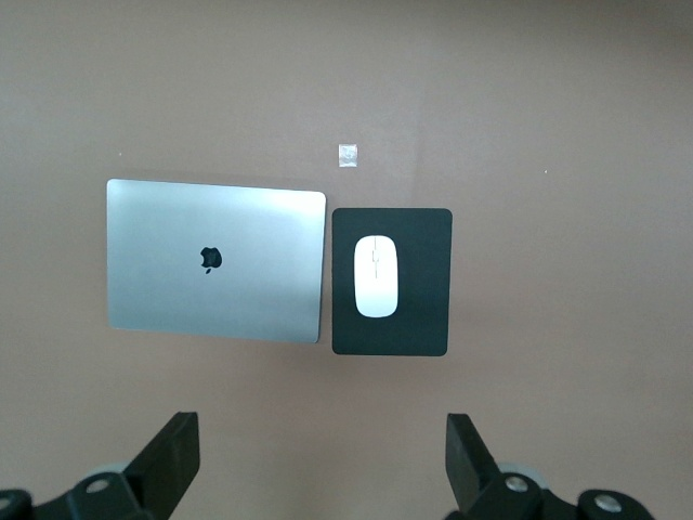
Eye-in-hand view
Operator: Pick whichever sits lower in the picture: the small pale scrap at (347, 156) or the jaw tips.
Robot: the jaw tips
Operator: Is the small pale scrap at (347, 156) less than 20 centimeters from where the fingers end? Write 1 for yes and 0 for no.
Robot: 0
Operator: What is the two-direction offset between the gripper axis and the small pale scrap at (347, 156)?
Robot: right: 0.6 centimeters; up: 17.2 centimeters
